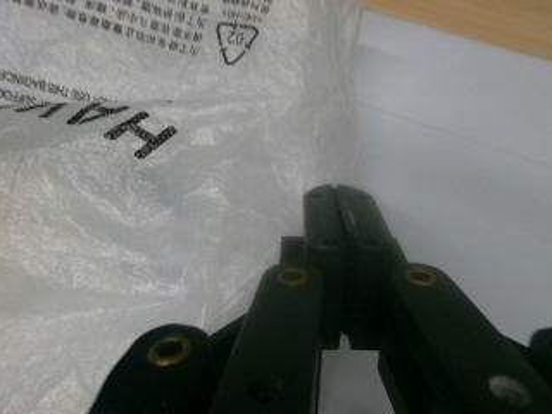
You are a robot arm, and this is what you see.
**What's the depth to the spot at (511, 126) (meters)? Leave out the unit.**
0.179

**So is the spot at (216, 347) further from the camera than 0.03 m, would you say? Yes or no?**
Yes

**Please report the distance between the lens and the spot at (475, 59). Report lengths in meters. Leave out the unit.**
0.193

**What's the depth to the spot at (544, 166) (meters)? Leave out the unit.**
0.171

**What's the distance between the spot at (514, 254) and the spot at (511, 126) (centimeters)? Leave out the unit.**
6.6

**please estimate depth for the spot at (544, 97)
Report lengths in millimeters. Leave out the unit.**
184

